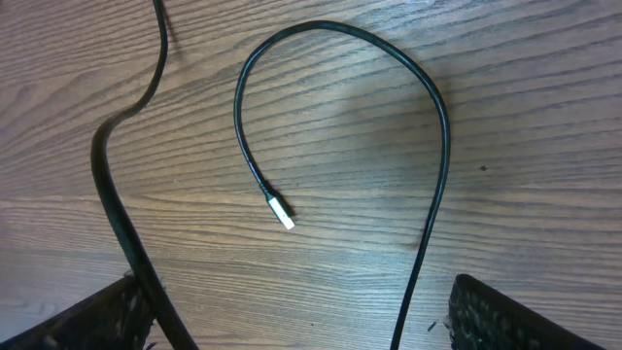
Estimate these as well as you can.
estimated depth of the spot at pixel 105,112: 0.291 metres
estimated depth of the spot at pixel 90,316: 0.066 metres
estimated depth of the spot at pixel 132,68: 0.265 metres
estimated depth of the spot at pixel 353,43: 0.204 metres
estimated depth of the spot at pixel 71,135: 0.315 metres
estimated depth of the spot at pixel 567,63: 0.173 metres
